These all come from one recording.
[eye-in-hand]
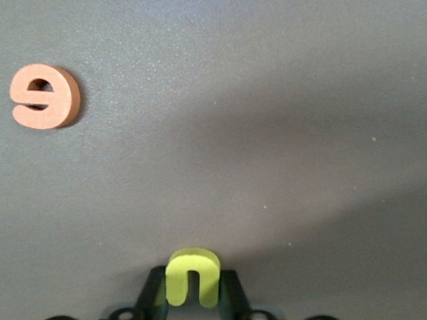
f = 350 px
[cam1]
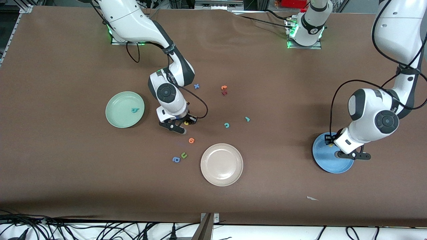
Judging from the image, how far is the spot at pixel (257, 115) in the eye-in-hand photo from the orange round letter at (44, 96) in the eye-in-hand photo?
3.4 inches

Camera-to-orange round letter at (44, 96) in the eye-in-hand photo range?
5.5 inches

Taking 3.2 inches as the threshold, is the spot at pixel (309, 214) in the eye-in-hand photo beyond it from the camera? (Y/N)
Y

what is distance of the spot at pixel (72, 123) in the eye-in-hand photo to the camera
5.9 inches

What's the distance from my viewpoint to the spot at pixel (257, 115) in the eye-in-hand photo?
5.6 inches

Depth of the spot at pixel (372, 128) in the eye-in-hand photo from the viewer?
5.5 inches

